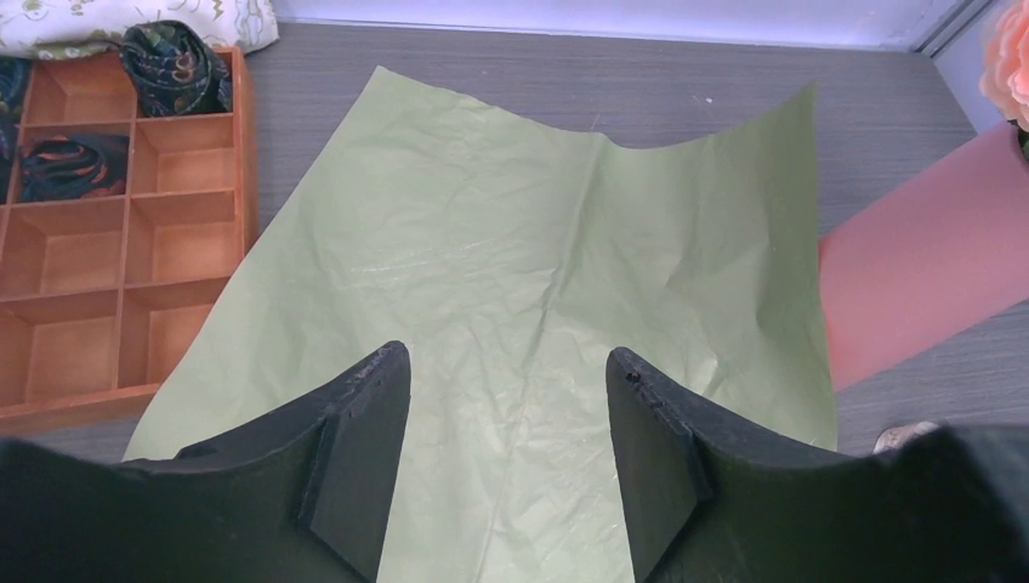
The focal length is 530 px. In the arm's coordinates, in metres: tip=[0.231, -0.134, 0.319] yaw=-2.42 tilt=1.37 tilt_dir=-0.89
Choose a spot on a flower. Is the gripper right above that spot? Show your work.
Flower: at (1005, 75)
Spot straight below the gripper: (441, 496)
Offset right in the image ≈ 0.164 m
Offset up in the image ≈ 0.096 m
Image right, in the arm's axes = (cos(yaw), sin(yaw)) = (cos(-2.42), sin(-2.42)) = (-0.751, -0.661)
Image up, in the arm's axes = (-sin(yaw), cos(yaw)) = (0.661, -0.751)
Move = offset right × image right + offset up × image up = 0.164 × (-0.751, -0.661) + 0.096 × (0.661, -0.751) = (-0.060, -0.181) m
Goal = tip + move = (0.231, -0.134) + (-0.060, -0.181) = (0.171, -0.315) m
Distance to move = √((-0.060)² + (-0.181)²) = 0.191 m
Lined up (within 0.02 m)? 0.191 ≥ 0.02, so no
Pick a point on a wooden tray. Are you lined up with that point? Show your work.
Wooden tray: at (119, 264)
Spot straight below the gripper: (441, 496)
Offset right in the image ≈ -0.264 m
Offset up in the image ≈ 0.157 m
Image right, in the arm's axes = (cos(yaw), sin(yaw)) = (cos(-2.42), sin(-2.42)) = (-0.751, -0.661)
Image up, in the arm's axes = (-sin(yaw), cos(yaw)) = (0.661, -0.751)
Move = offset right × image right + offset up × image up = -0.264 × (-0.751, -0.661) + 0.157 × (0.661, -0.751) = (0.302, 0.057) m
Goal = tip + move = (0.231, -0.134) + (0.302, 0.057) = (0.533, -0.077) m
Distance to move = √(0.302² + 0.057²) = 0.307 m
Lined up (within 0.02 m)? 0.307 ≥ 0.02, so no
